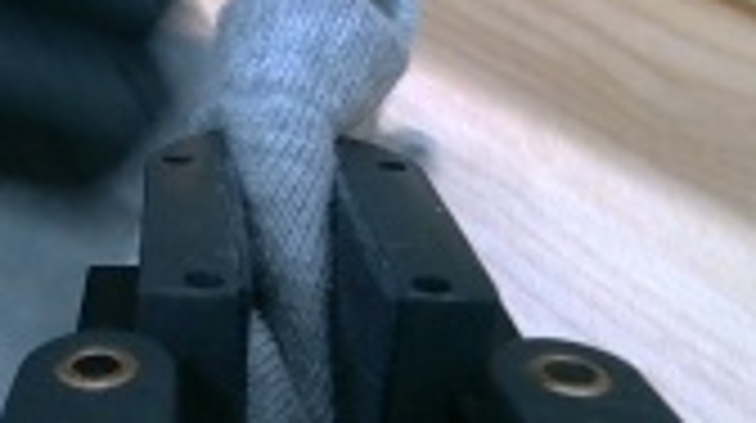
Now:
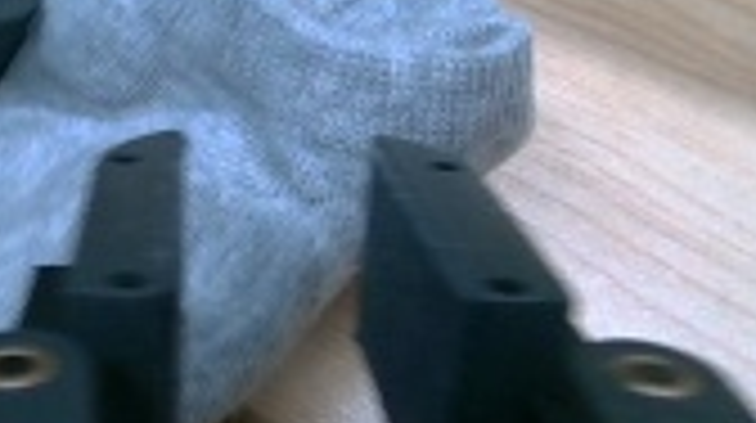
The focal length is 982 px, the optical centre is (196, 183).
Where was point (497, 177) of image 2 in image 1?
hidden
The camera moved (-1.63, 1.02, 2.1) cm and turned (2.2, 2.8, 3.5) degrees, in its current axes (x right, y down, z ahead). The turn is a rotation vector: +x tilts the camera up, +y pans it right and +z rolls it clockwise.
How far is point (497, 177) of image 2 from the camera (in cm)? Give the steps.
Same point in image 1: hidden, so can't triangulate
Depth: about 14.7 cm
